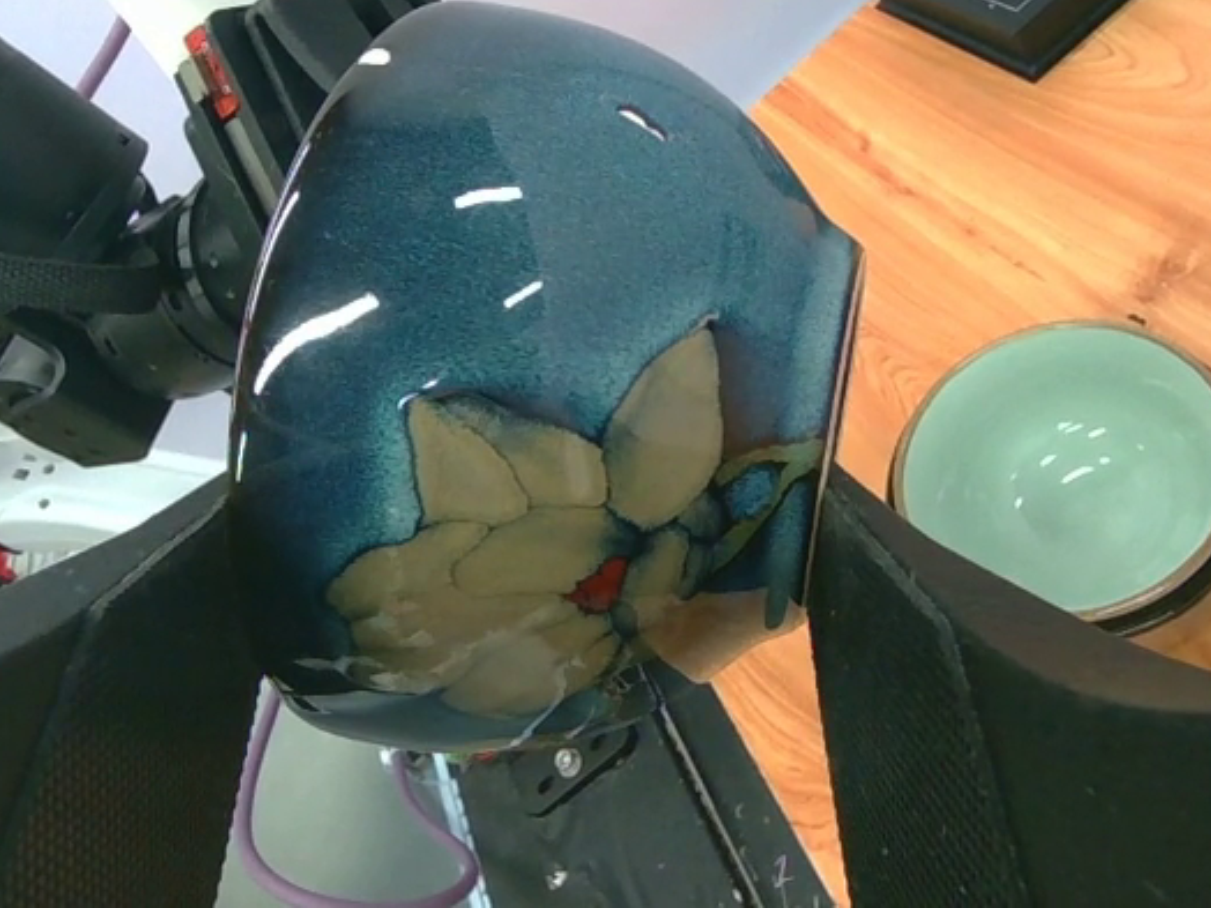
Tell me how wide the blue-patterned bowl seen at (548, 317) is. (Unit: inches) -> 2.9 inches
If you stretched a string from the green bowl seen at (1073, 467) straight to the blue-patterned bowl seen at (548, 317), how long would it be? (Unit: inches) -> Estimated: 13.6 inches.
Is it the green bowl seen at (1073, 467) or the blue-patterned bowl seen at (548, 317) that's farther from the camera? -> The green bowl is further away.
